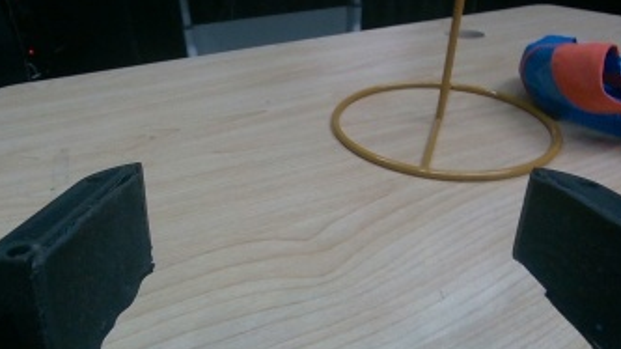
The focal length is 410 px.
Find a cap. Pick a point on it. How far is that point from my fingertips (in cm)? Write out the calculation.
Where the fingertips would meet: pixel (329, 197), depth: about 11.4 cm
Cap: pixel (607, 86), depth: about 27.6 cm
Forward = object depth - fingertip depth = 27.6 - 11.4 = 16.2 cm
Right of the fingertips: about 20.5 cm
Down from the fingertips: about -6.5 cm
Total distance = sqrt(forward^2 + right^2 + down^2) = sqrt(16.2^2 + 20.5^2 + (-6.5)^2) = 26.9 cm
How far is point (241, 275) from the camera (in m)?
0.184
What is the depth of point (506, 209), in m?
0.215
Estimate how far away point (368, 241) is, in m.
0.199
